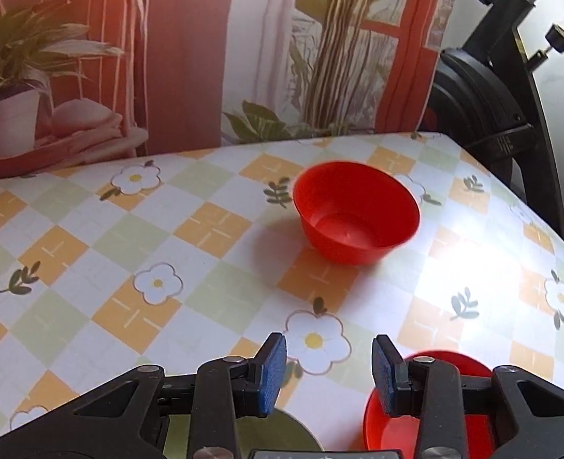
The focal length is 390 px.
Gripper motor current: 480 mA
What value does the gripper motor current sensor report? The gripper motor current sensor reports 480 mA.
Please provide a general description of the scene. A table with a checked, floral covering holds two red bowls and a green dish, with the dark fingers of a gripper visible along the lower edge. Behind the table are reddish panels or drapery and some green foliage, and a black structure stands at the right.
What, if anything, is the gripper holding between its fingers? The gripper is not holding anything between its fingers.
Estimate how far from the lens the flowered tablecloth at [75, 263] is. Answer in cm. 31.8
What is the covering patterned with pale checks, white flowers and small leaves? It is a tablecloth.
